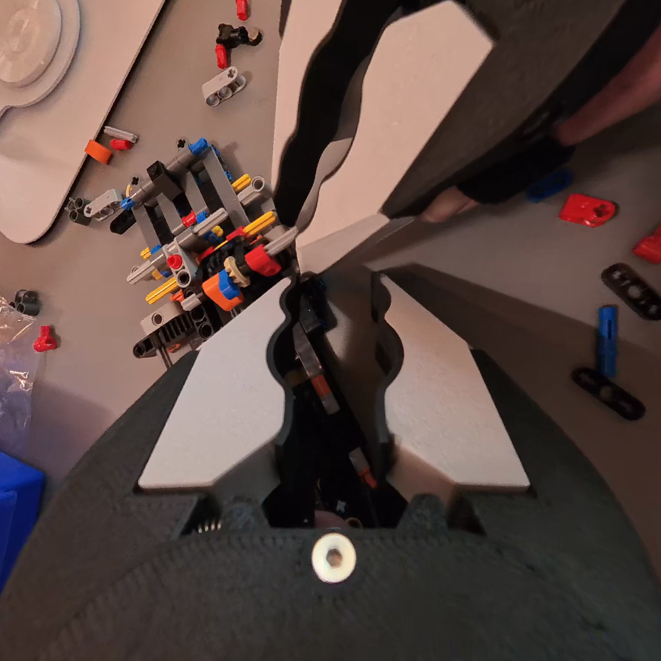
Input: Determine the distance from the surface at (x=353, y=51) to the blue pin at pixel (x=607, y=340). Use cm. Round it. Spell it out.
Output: Twelve centimetres
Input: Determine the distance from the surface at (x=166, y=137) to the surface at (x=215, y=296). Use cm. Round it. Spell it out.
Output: Eleven centimetres
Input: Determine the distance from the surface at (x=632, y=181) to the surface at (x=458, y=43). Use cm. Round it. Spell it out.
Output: Eleven centimetres
